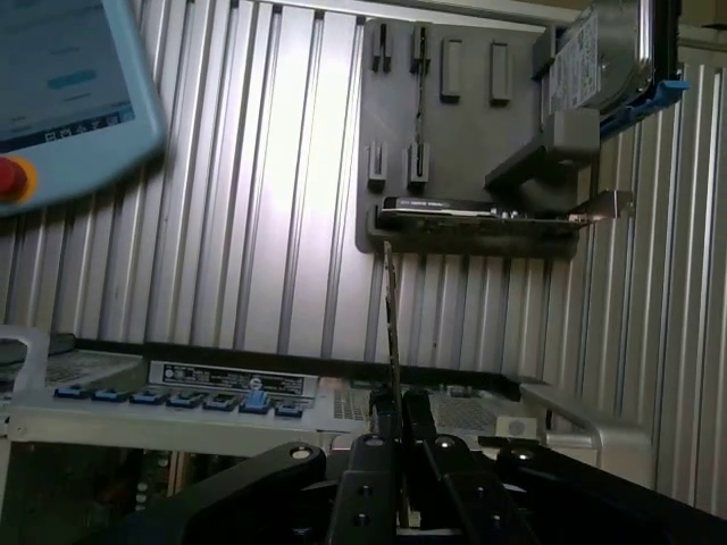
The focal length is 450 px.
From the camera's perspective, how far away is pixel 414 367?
39.2 centimetres

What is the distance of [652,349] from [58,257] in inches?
21.61

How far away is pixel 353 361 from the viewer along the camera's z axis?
1.282ft

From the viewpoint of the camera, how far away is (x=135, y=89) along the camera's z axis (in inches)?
14.23

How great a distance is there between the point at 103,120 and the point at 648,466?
17.83 inches

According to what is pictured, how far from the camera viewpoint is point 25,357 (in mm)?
274

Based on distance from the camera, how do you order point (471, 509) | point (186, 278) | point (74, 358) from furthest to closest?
1. point (186, 278)
2. point (74, 358)
3. point (471, 509)

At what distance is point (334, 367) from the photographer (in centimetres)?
38.7

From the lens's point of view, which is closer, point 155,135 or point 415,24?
point 155,135

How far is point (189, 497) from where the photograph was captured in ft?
0.270

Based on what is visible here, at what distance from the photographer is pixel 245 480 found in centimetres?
8.9

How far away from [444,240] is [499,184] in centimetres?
6.8

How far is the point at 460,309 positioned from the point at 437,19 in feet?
0.906

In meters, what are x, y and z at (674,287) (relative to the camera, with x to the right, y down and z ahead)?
(0.300, 0.010, 0.426)

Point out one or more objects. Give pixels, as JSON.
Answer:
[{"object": "thin ram", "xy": [392, 310]}]

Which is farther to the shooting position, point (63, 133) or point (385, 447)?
point (63, 133)

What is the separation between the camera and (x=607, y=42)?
30.6cm

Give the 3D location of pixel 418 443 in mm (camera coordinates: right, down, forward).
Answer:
(14, 42, 114)
